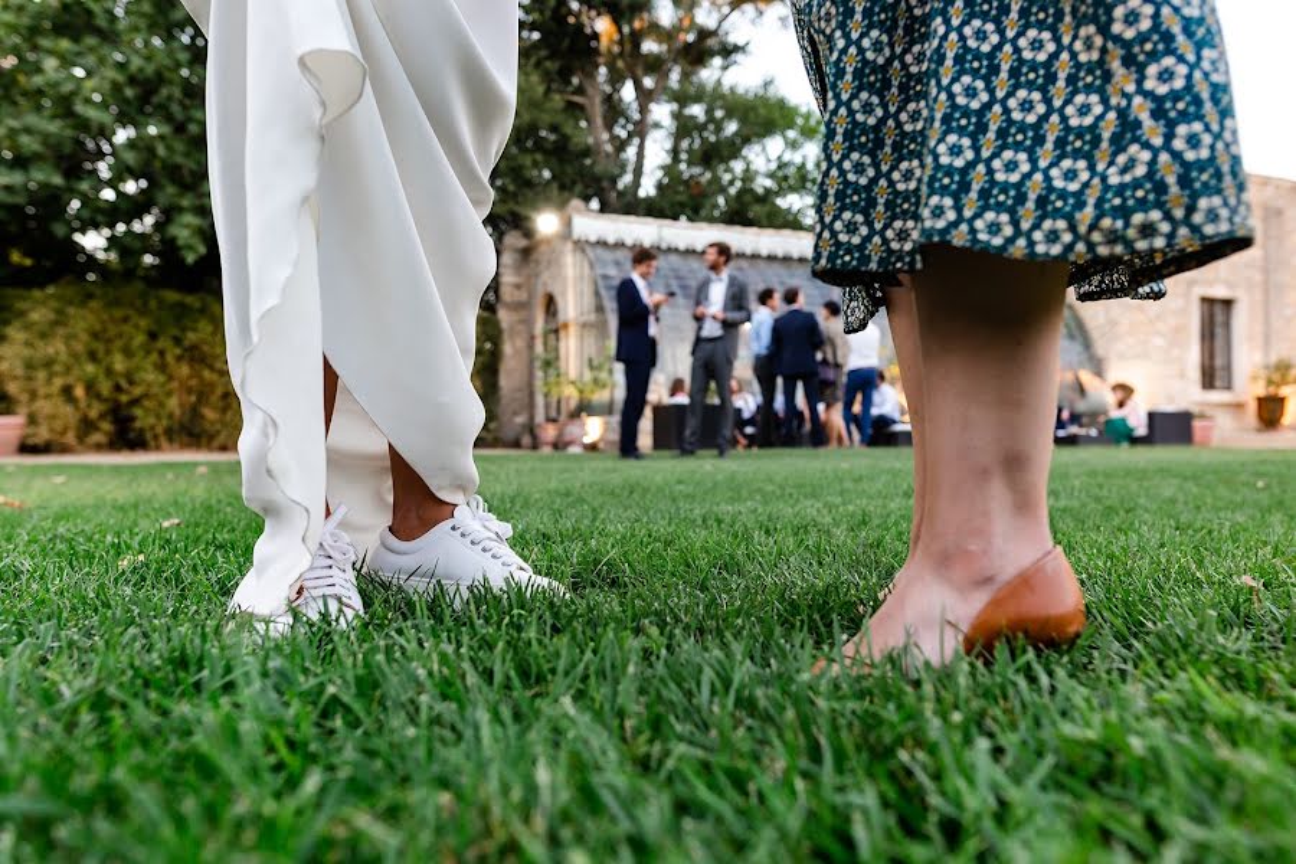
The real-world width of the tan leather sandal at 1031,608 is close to 0.071 m.
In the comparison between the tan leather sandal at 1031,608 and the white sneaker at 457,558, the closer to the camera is the tan leather sandal.
